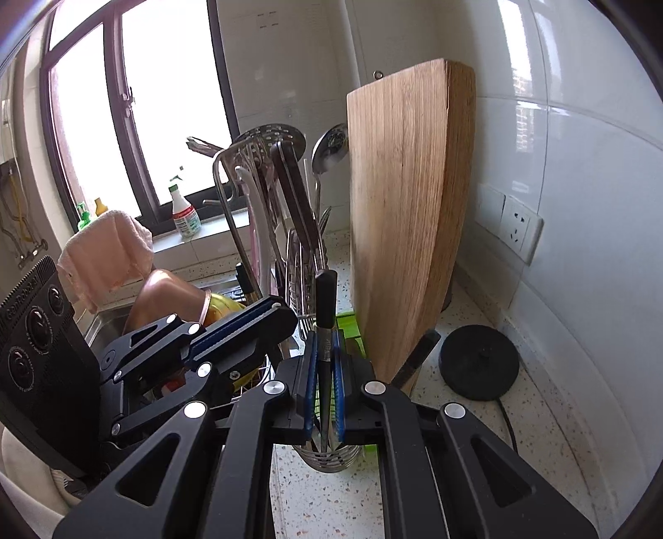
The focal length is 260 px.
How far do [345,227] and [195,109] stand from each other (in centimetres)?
62.9

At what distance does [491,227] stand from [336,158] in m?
0.319

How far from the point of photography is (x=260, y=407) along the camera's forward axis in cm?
6.9

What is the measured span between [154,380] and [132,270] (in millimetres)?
579

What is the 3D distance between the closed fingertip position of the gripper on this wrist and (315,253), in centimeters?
13.8

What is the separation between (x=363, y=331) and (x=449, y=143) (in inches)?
12.02

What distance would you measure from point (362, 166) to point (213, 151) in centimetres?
18.2

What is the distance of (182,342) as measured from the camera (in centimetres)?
11.9

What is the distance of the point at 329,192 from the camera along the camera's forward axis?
27.01 inches

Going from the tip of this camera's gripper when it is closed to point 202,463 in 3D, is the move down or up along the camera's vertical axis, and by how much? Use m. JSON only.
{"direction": "down", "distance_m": 0.016}

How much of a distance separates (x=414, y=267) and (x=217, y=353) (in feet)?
0.417

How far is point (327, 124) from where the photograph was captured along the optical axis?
1.885 feet

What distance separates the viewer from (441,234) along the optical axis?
125 mm

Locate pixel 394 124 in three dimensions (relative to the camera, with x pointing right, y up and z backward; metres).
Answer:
(0.047, 0.107, -0.150)

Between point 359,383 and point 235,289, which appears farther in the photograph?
point 235,289

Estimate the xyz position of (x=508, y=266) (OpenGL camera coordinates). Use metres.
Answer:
(0.341, 0.022, -0.392)

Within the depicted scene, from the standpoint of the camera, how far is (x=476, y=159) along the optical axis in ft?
1.312

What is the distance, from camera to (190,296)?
1.580 feet

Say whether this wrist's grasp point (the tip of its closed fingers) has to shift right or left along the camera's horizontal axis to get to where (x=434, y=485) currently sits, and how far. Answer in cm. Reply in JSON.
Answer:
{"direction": "right", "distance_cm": 2.4}

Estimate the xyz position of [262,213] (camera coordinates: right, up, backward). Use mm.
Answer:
(-50, 50, -191)

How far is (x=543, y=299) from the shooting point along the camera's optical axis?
31.0 centimetres

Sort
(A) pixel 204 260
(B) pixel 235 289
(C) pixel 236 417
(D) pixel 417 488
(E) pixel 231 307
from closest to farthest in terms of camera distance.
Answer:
(D) pixel 417 488 → (C) pixel 236 417 → (E) pixel 231 307 → (B) pixel 235 289 → (A) pixel 204 260

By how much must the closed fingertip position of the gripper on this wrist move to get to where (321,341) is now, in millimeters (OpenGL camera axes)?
(-3, 9, 19)

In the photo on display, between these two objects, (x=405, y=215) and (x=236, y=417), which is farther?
(x=405, y=215)

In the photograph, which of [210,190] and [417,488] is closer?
[417,488]

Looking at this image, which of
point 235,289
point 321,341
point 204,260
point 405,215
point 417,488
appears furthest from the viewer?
point 204,260

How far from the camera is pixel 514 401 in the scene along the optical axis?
0.306 meters
